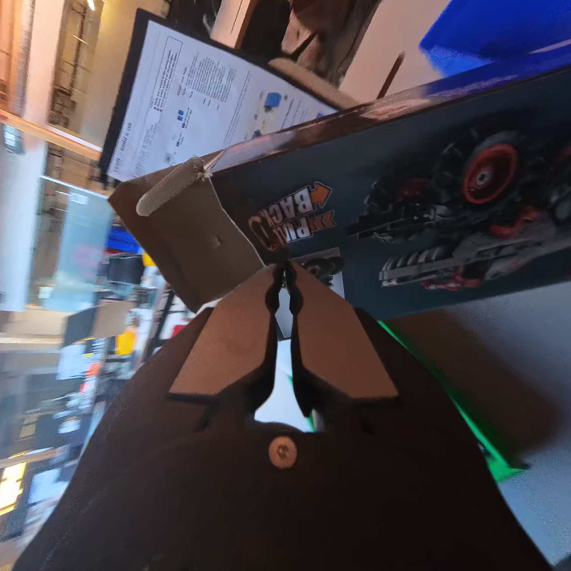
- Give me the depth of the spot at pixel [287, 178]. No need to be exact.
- 12 centimetres.
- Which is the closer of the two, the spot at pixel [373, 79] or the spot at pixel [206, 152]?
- The spot at pixel [206, 152].
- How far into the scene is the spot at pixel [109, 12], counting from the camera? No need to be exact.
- 474 centimetres.
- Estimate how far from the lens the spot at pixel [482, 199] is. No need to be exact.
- 13 centimetres.
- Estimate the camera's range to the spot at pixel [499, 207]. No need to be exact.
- 13 centimetres.
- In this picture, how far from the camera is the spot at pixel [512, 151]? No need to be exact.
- 11 centimetres.
